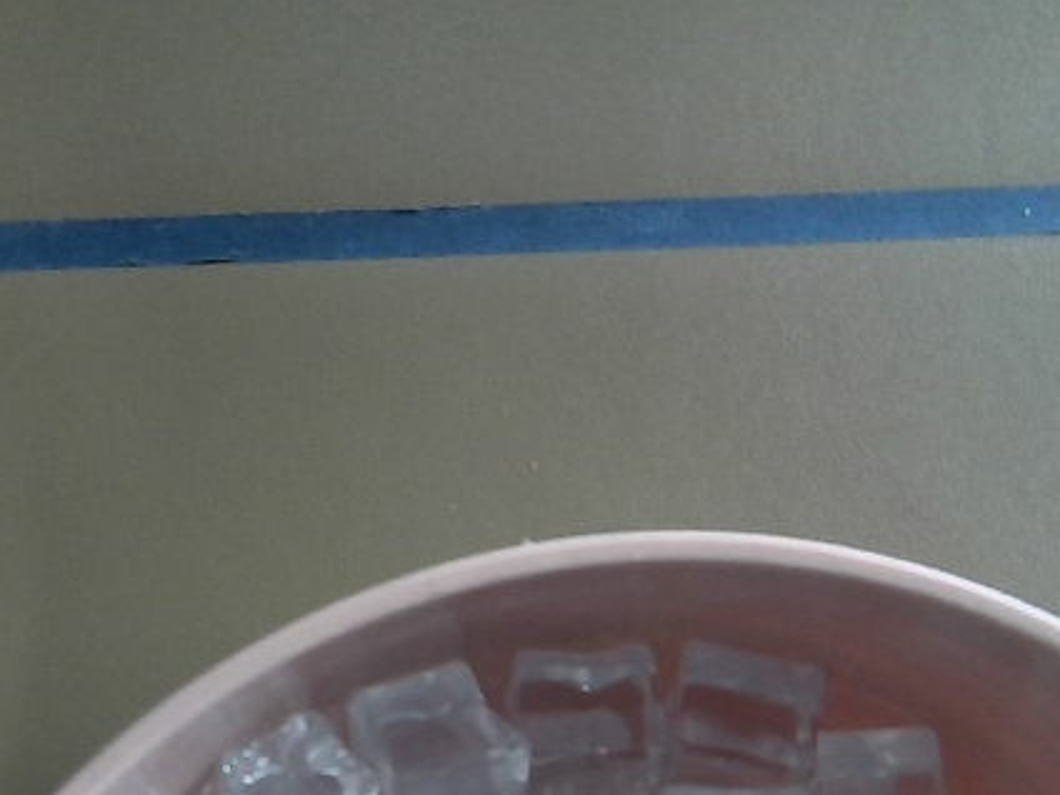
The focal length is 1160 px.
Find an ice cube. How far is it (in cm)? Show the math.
Location: (586, 706)
Opposite edges: (527, 735), (664, 728)
Size in the image = √((664 - 527)² + (735 - 728)²) = 137 px
Physical size ≈ 2.2 cm
Depth = focal length · physical size / size in the image = 1160 · 2.2 / 137 = 18.6 cm
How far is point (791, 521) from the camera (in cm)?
23.4
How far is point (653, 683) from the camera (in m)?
0.188
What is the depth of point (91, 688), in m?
0.231
